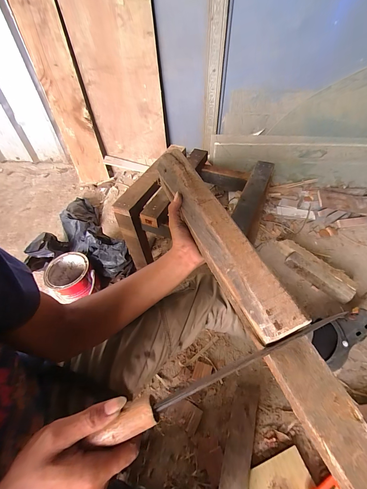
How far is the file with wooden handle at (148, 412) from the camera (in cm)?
24.8
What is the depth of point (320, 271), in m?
0.874
